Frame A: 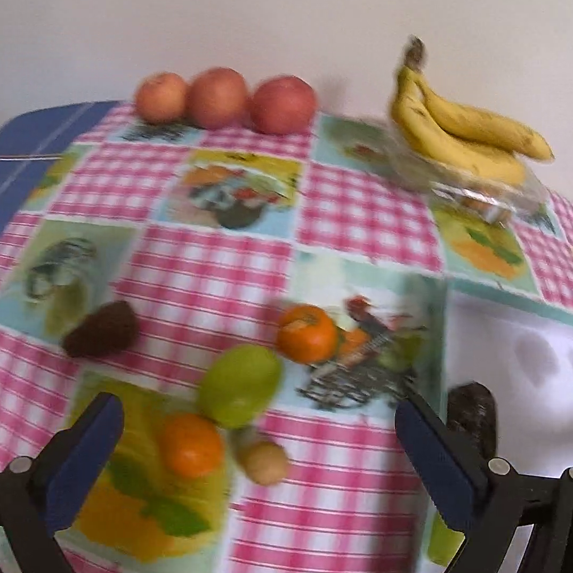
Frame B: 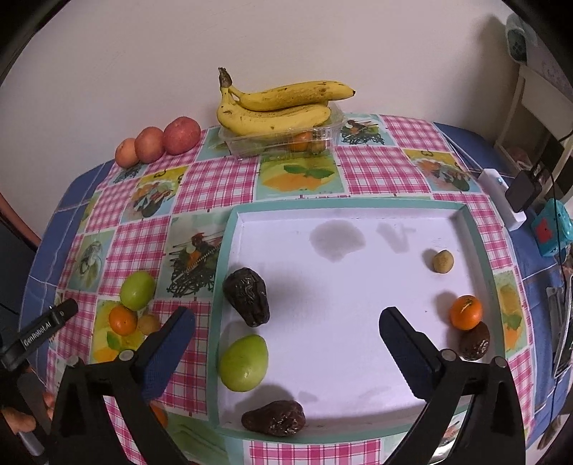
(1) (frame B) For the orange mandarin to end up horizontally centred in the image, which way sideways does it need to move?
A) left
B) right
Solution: A)
